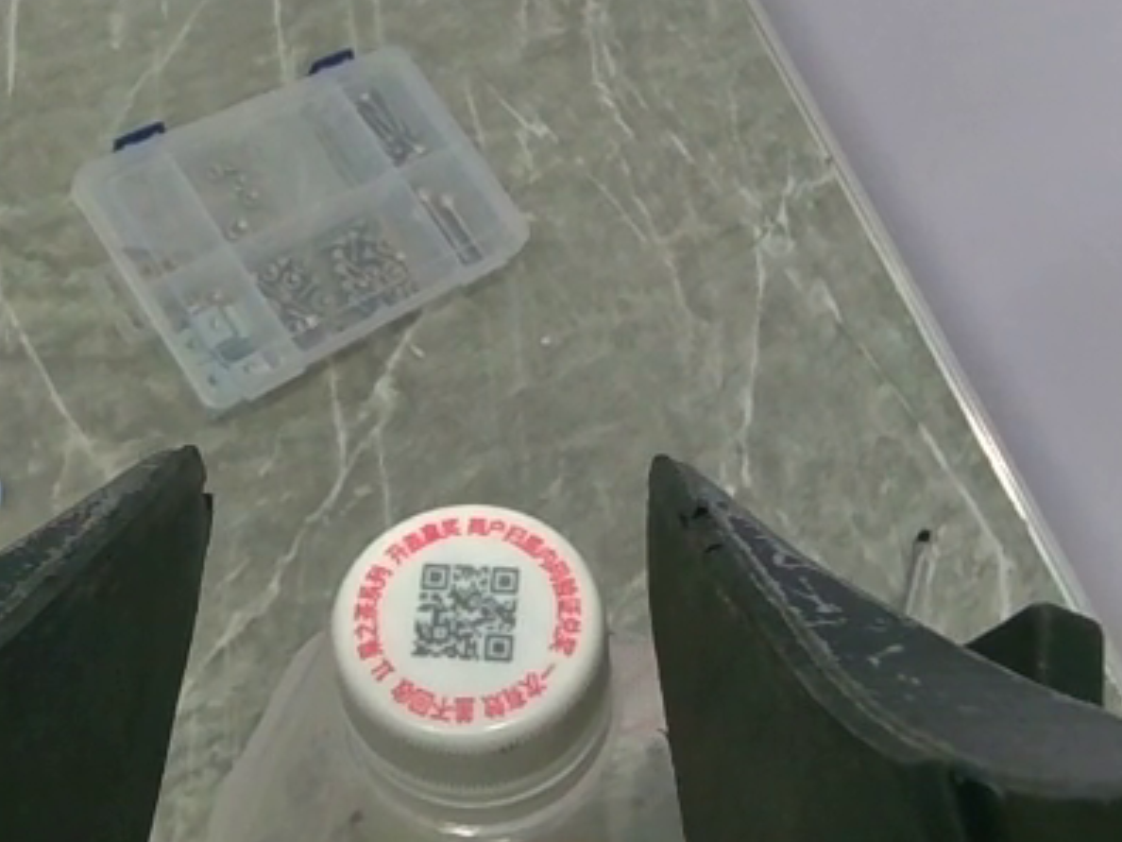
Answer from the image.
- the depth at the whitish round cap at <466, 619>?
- ~129 millimetres
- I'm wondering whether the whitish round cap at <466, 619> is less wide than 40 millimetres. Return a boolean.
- true
